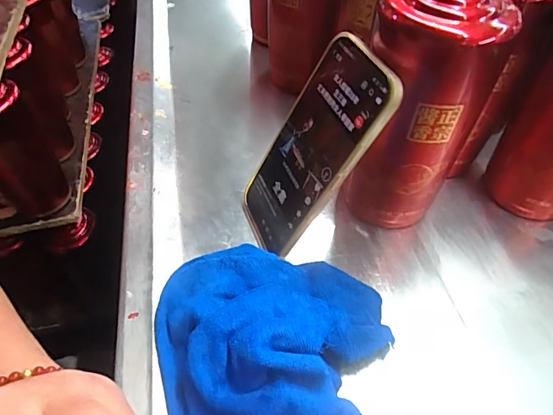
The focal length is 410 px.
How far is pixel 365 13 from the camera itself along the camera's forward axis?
0.325 m

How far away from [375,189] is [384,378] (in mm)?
136

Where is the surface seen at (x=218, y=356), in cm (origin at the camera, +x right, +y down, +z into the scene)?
(-3.4, 8.6, 24.0)

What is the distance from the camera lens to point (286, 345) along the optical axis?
0.775 feet

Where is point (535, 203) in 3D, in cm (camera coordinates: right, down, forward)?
(21.1, -0.3, 33.6)

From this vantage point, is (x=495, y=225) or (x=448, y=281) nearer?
(x=448, y=281)

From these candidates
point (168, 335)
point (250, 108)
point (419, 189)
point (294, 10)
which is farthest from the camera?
point (250, 108)

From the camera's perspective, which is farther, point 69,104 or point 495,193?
point 69,104

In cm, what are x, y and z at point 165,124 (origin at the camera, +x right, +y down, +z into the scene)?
(-11.6, -8.6, 43.2)

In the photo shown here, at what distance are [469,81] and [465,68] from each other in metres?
0.010

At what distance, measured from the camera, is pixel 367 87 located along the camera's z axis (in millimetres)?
248

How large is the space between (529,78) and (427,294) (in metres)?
0.180

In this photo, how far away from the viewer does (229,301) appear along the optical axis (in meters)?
0.254

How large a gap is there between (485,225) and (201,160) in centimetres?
26.2

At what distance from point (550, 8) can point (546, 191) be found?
13.3cm

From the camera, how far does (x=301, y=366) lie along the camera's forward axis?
22.6 cm

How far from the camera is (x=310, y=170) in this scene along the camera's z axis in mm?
285

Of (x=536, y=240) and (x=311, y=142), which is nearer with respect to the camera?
(x=311, y=142)

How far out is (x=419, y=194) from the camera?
12.23 inches

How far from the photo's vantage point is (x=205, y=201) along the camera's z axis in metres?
0.365

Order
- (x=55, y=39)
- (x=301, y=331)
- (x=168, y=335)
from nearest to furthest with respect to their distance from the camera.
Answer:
(x=301, y=331)
(x=168, y=335)
(x=55, y=39)

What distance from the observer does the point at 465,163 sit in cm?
37.7

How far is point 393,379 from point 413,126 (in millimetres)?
173
